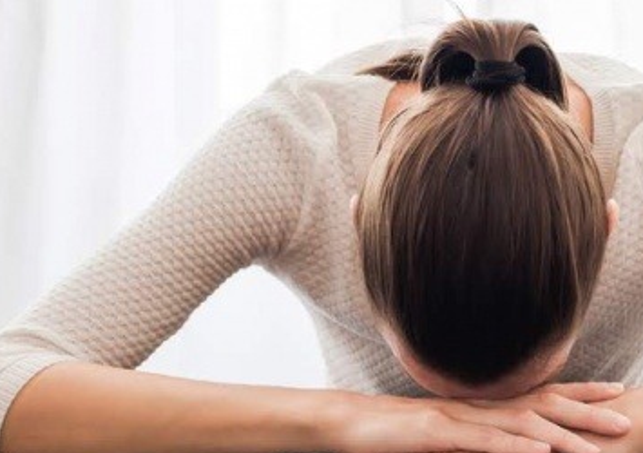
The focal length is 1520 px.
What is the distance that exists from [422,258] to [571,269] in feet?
0.33

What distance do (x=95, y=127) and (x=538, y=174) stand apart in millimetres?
1516

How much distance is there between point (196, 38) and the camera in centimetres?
241

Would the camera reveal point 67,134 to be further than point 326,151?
Yes

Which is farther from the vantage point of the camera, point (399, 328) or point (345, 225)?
point (345, 225)

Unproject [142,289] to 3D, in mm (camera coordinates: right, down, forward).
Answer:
(-151, 53, 1276)

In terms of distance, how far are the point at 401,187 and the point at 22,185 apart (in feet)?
5.00

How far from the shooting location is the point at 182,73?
2.40m

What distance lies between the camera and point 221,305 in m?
2.41

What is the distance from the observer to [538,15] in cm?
236

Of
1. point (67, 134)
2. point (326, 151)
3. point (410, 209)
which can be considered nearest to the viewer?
point (410, 209)

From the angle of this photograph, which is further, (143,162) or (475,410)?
(143,162)

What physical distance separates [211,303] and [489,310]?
1455 mm

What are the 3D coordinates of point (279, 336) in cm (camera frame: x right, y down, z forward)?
(-7, 17, 241)

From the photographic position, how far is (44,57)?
2420 millimetres

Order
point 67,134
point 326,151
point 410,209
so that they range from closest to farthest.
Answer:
point 410,209 < point 326,151 < point 67,134

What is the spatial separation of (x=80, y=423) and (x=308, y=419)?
0.17 meters

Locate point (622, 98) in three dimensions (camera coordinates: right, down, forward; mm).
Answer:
(270, -115, 1367)

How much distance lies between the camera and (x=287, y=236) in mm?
1369

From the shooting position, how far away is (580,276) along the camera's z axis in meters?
1.01

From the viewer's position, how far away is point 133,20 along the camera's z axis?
242 centimetres

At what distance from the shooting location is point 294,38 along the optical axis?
241 centimetres

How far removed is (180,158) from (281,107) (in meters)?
1.04
